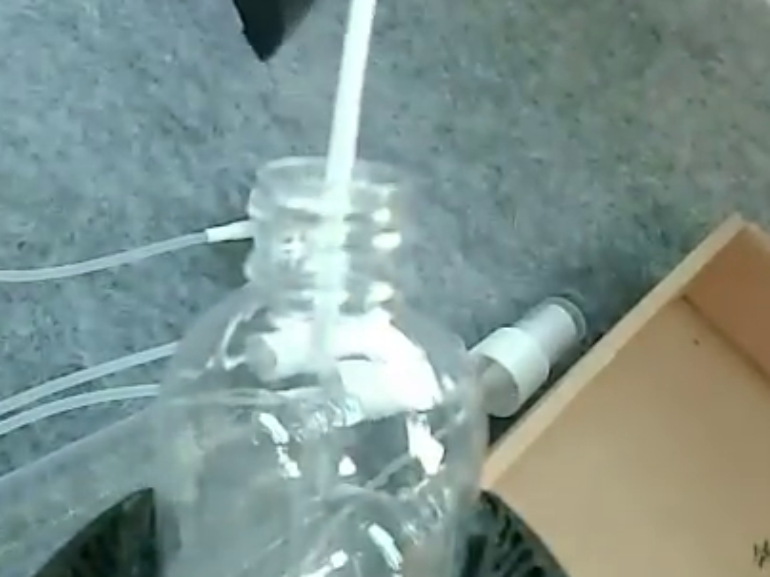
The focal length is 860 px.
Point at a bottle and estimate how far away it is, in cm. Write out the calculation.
Pixel: (319, 469)
Edge pixels: (156, 481), (476, 486)
Apparent size = √((476 − 156)² + (486 − 481)²) = 320 px
Physical size ≈ 4.6 cm
Depth = focal length × physical size / apparent size = 860 × 4.6 / 320 = 12.4 cm
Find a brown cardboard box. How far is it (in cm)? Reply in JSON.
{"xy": [717, 473], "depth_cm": 27.5}
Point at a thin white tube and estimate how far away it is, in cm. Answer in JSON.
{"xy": [124, 393], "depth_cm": 23.4}
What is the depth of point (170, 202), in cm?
26.4
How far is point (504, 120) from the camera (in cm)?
31.8
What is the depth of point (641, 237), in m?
0.312
